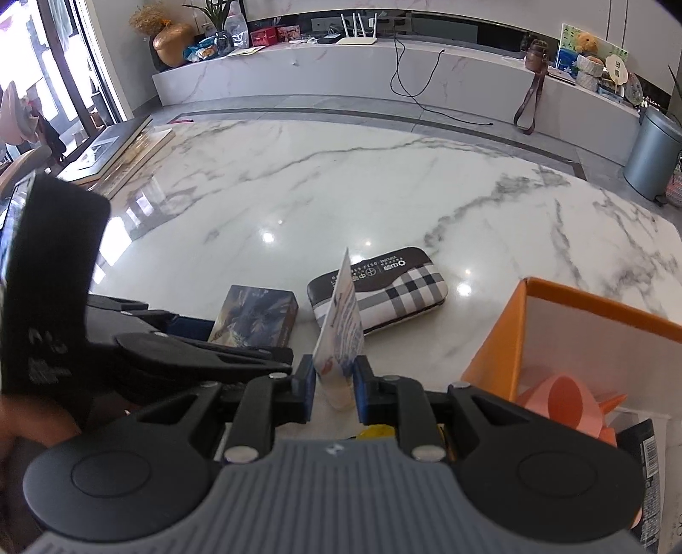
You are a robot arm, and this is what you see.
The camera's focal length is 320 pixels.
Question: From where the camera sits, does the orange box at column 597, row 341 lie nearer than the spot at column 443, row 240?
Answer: yes

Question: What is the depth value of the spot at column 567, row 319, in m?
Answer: The distance between the lens and the spot at column 567, row 319 is 0.125 metres.

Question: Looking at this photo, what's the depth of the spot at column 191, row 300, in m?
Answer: Relative to the camera, the spot at column 191, row 300 sits at a depth of 0.284 metres.

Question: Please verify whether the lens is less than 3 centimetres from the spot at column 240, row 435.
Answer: no

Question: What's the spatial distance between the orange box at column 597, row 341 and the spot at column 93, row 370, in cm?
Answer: Straight-line distance, the orange box at column 597, row 341 to the spot at column 93, row 370: 23.0 centimetres.

